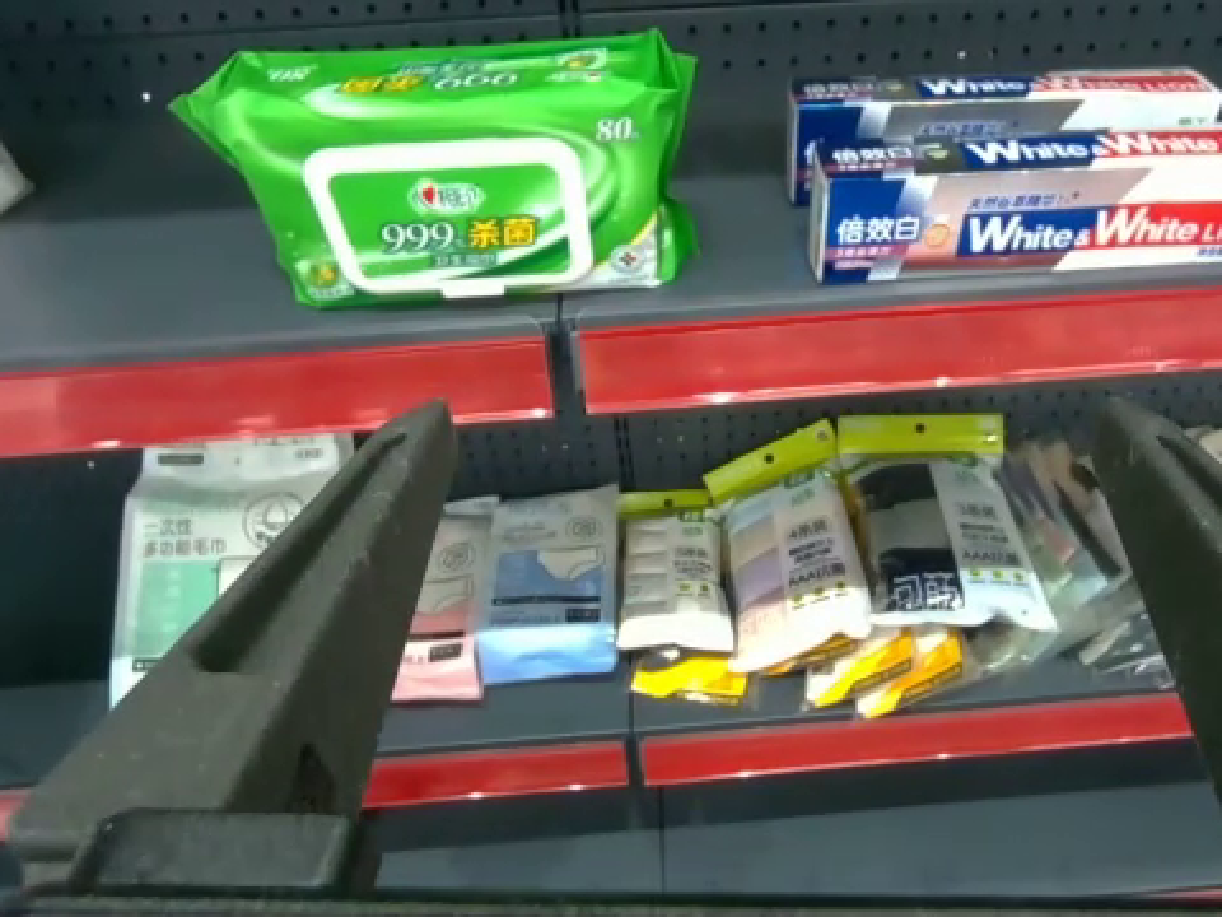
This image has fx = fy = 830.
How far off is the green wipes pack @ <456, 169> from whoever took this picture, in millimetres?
Around 352 mm.
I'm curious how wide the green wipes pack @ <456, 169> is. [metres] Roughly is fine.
Roughly 0.11 m.
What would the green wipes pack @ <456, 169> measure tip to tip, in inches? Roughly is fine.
7 in end to end.
